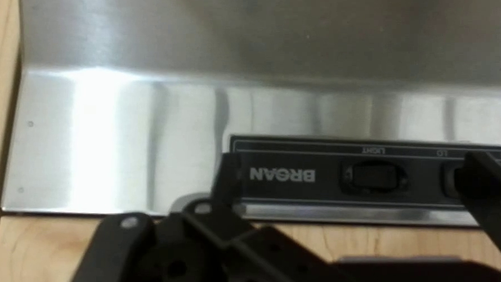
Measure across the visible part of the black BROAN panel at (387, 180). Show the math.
Physical size ≈ 2.9 cm
Edge pixels: (386, 206), (389, 142)
Size in the image = sqrt((389 - 386)^2 + (206 - 142)^2) = 64 px
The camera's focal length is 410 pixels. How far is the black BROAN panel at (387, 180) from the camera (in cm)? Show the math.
Distance from the camera = focal length * physical size / size in the image = 410 * 2.9 / 64 = 18.6 cm
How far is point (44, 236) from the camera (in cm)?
17.7
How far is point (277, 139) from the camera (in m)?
0.188
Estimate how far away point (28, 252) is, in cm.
17.5
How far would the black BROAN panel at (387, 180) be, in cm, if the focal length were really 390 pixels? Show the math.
Distance from the camera = focal length * physical size / size in the image = 390 * 2.9 / 64 = 17.7 cm
